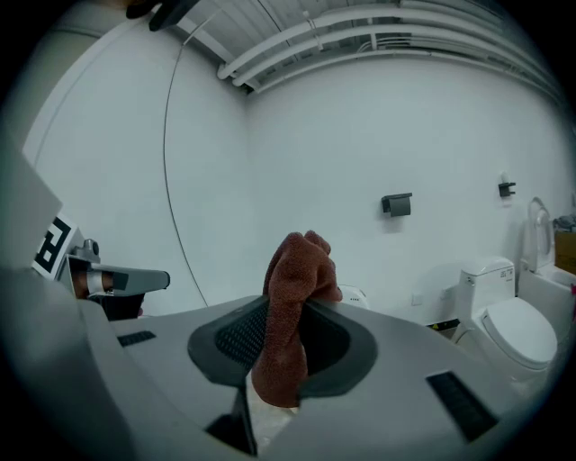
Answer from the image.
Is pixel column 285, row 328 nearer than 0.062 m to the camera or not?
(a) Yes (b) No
b
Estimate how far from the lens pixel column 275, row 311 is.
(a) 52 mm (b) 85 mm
b
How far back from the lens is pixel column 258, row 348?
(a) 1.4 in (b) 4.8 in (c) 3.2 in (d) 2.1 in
c
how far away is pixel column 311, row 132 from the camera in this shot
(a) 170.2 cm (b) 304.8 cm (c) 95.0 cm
c
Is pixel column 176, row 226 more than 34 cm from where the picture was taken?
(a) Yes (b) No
a
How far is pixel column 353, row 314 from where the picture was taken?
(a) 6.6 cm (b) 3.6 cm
a
